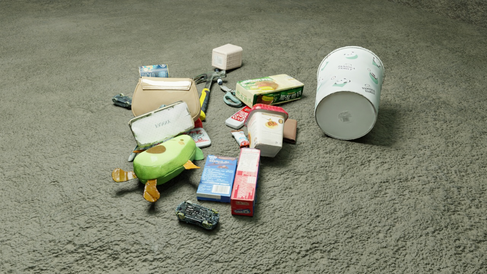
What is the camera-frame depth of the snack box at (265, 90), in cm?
128.6
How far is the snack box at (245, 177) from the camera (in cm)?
90.0
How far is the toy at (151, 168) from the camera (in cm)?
92.0
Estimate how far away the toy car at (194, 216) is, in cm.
80.8
